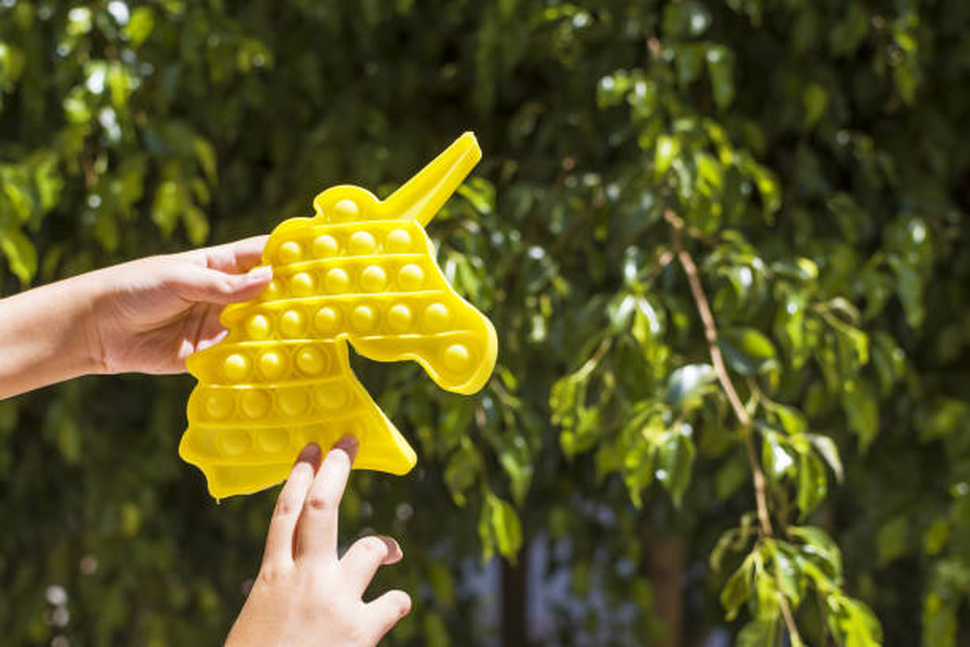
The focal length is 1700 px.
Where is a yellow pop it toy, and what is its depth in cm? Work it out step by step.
Location: (316, 327)
Edge pixels: (208, 479), (481, 153)
Span in the image = sqrt((481 - 208)^2 + (479 - 153)^2) = 425 px
Physical span: about 19.0 cm
Depth = focal length * physical span / span in the image = 1700 * 19.0 / 425 = 76.0 cm
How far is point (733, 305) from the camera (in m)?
0.999
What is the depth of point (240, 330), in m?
0.769
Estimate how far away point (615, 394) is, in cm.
100.5
